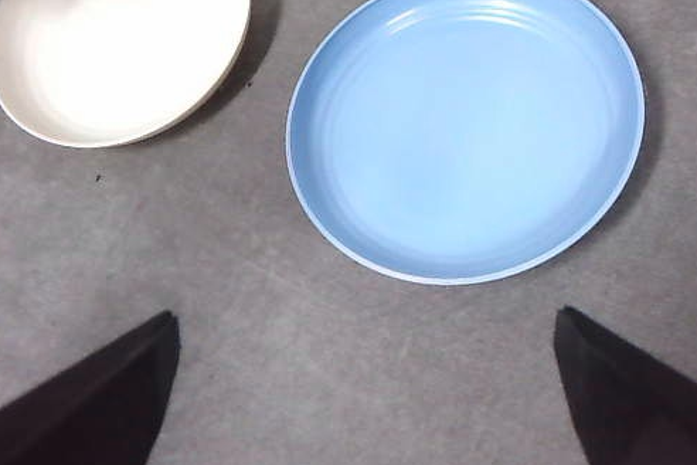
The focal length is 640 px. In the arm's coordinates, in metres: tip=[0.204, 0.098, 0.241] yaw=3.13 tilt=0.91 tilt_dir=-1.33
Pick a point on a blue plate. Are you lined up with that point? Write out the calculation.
Blue plate: pixel (466, 121)
Where the gripper would land if lowered vertically: (506, 448)
Offset right in the picture ≈ -0.003 m
Offset up in the picture ≈ 0.178 m
Picture right, in the arm's axes = (cos(yaw), sin(yaw)) = (cos(3.13), sin(3.13)) = (-1.000, 0.012)
Picture up, in the arm's axes = (-sin(yaw), cos(yaw)) = (-0.012, -1.000)
Move = offset right * picture right + offset up * picture up = -0.003 * (-1.000, 0.012) + 0.178 * (-0.012, -1.000) = (0.001, -0.178) m
Target = tip + move = (0.204, 0.098) + (0.001, -0.178) = (0.205, -0.080) m
Length of the move = sqrt(0.001^2 + (-0.178)^2) = 0.178 m
Lined up (within 0.02 m)? 0.178 >= 0.02, so no
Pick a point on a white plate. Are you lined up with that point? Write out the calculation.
White plate: pixel (122, 23)
Where the gripper would land if lowered vertically: (506, 448)
Offset right in the picture ≈ -0.256 m
Offset up in the picture ≈ 0.303 m
Picture right, in the arm's axes = (cos(yaw), sin(yaw)) = (cos(3.13), sin(3.13)) = (-1.000, 0.012)
Picture up, in the arm's axes = (-sin(yaw), cos(yaw)) = (-0.012, -1.000)
Move = offset right * picture right + offset up * picture up = -0.256 * (-1.000, 0.012) + 0.303 * (-0.012, -1.000) = (0.252, -0.306) m
Target = tip + move = (0.204, 0.098) + (0.252, -0.306) = (0.456, -0.208) m
Length of the move = sqrt(0.252^2 + (-0.306)^2) = 0.396 m
Lined up (within 0.02 m)? 0.396 >= 0.02, so no
